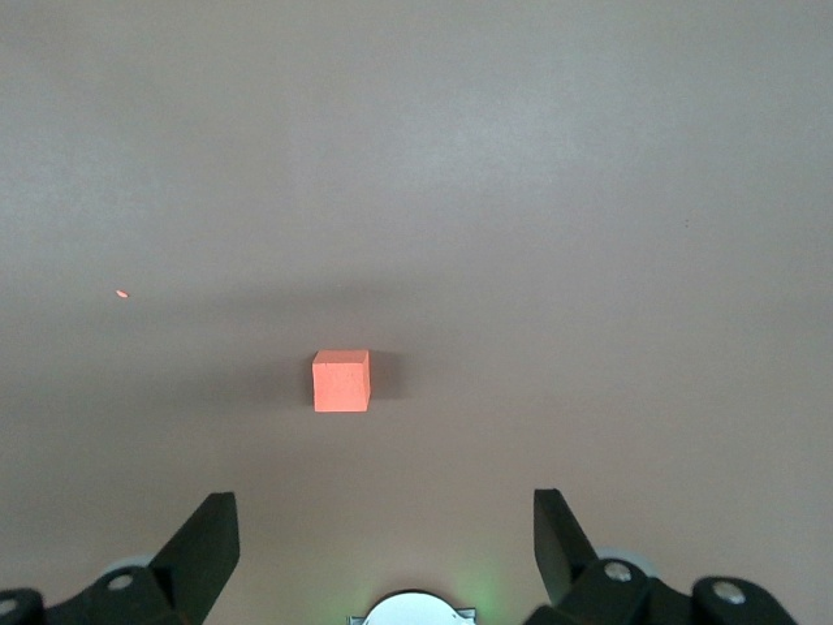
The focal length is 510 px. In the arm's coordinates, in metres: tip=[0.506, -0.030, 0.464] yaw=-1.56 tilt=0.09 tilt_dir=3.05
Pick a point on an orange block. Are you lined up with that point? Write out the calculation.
Orange block: pixel (340, 383)
Where the gripper would land: (410, 284)
Error right in the picture ≈ -0.083 m
Error up in the picture ≈ -0.106 m
Picture right, in the arm's axes = (cos(yaw), sin(yaw)) = (cos(-1.56), sin(-1.56)) = (0.011, -1.000)
Picture up, in the arm's axes = (-sin(yaw), cos(yaw)) = (1.000, 0.011)
Move = error right × picture right + error up × picture up = -0.083 × (0.011, -1.000) + (-0.106) × (1.000, 0.011) = (-0.107, 0.082) m
Goal = tip + move = (0.506, -0.030) + (-0.107, 0.082) = (0.399, 0.052) m
Distance to move = √((-0.107)² + 0.082²) = 0.135 m
Lined up (within 0.02 m)? 0.135 ≥ 0.02, so no
